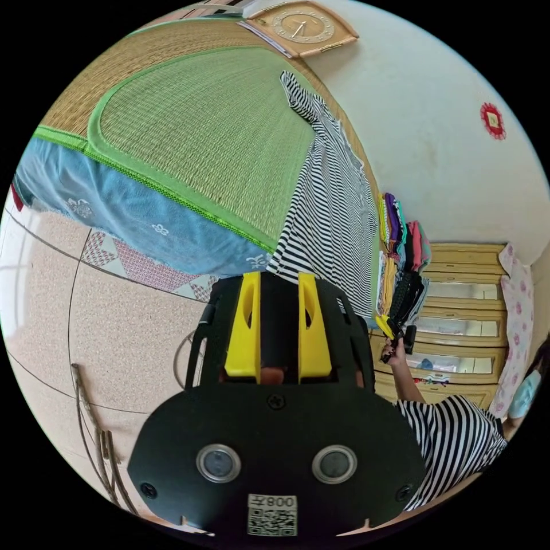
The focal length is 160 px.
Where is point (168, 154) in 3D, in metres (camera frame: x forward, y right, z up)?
(0.091, -0.094, 0.105)

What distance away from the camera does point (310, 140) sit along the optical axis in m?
0.262

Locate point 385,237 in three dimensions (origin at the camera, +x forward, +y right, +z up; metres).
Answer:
(0.853, 0.660, 0.262)

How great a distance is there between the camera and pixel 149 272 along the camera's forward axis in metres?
0.425

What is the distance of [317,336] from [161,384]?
700 millimetres

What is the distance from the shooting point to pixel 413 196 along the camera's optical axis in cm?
80.4

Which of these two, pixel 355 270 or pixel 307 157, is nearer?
pixel 307 157

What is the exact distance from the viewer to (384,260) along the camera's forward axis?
30.50 inches

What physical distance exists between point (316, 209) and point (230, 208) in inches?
6.89

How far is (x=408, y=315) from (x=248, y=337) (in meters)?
1.203

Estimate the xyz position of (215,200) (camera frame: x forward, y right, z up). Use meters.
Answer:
(0.132, -0.059, 0.073)

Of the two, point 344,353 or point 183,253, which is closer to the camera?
point 344,353

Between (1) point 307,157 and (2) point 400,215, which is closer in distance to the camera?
(1) point 307,157

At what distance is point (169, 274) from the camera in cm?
47.6

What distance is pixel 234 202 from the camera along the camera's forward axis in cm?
14.7

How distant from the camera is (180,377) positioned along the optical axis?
19.74 inches

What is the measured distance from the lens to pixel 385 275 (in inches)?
29.84

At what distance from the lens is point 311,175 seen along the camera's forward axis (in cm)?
25.4

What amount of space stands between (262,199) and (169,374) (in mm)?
678

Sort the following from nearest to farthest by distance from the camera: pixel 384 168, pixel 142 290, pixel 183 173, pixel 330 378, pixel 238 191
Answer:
pixel 330 378, pixel 183 173, pixel 238 191, pixel 142 290, pixel 384 168

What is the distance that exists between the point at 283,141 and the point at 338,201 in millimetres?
200

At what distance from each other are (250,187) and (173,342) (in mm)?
589

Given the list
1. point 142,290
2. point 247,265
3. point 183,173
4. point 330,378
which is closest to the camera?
point 330,378
